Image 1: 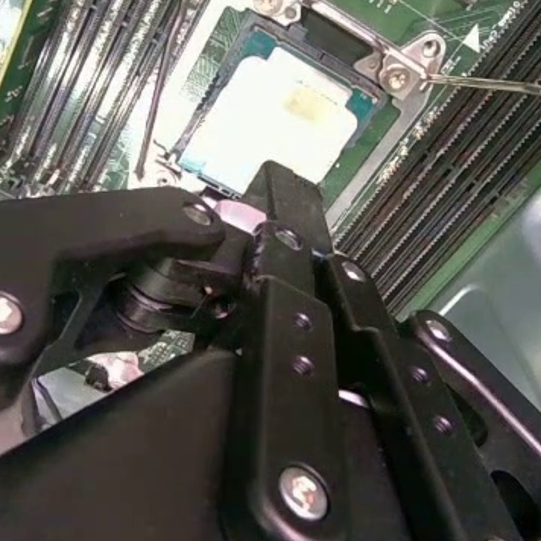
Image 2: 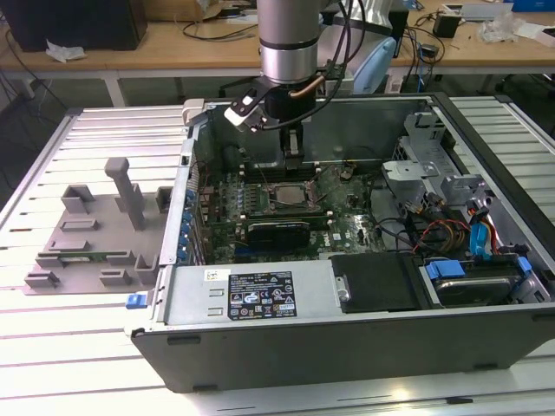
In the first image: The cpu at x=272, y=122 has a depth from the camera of 0.194 m.
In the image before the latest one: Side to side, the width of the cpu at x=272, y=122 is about 0.044 m.
